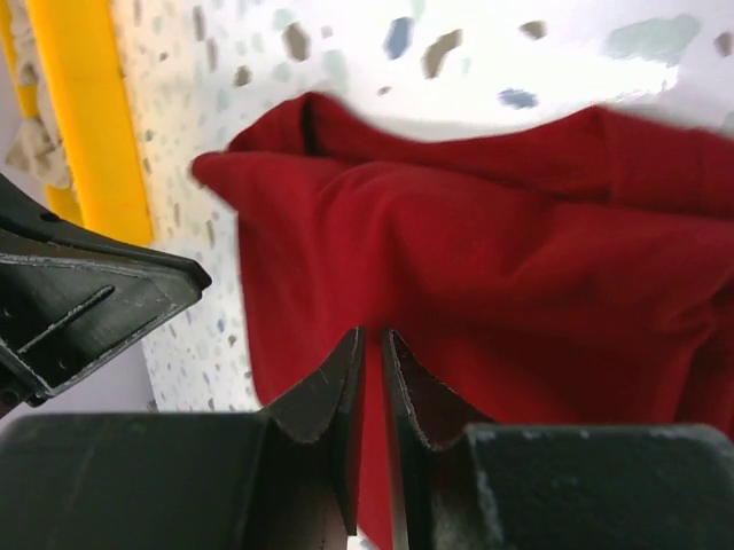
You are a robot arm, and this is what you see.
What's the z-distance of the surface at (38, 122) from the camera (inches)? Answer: I'd estimate 21.7 in.
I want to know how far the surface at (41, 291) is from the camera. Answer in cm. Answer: Close to 18.8 cm.
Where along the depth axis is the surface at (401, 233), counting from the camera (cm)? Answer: The camera is 13.7 cm from the surface at (401, 233).
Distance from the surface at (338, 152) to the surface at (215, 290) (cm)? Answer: Straight line: 23.6 cm.
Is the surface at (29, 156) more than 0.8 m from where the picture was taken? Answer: Nope.
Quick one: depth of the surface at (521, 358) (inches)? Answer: That's 5.4 in.
